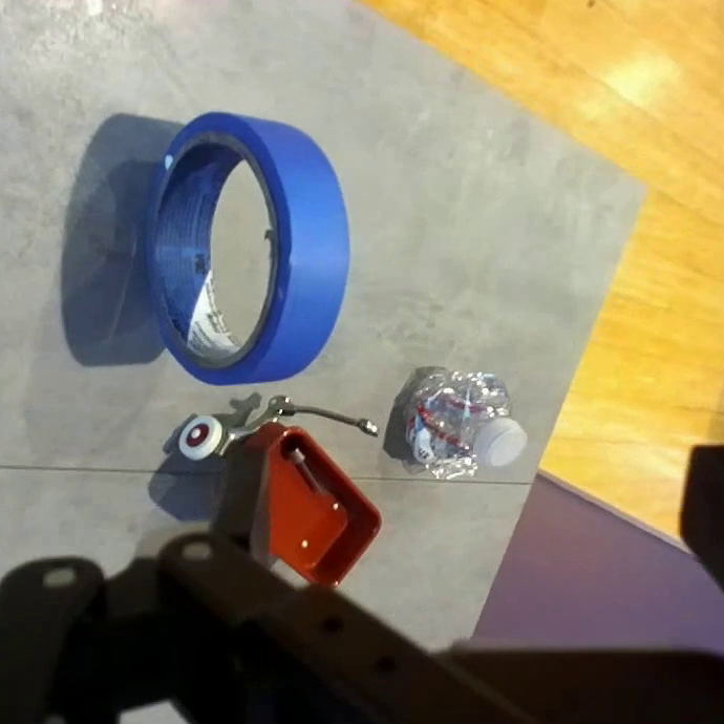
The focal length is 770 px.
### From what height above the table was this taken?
About 0.282 meters.

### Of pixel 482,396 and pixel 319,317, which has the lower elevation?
Pixel 482,396.

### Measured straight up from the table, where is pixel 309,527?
About 0.022 meters.

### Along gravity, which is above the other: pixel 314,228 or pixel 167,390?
Pixel 314,228.

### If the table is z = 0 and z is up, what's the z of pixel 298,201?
About 0.089 meters.

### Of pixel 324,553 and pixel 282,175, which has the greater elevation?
Pixel 282,175.

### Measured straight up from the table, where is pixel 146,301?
About 0.000 meters.

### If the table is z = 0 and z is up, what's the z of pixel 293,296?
About 0.092 meters.

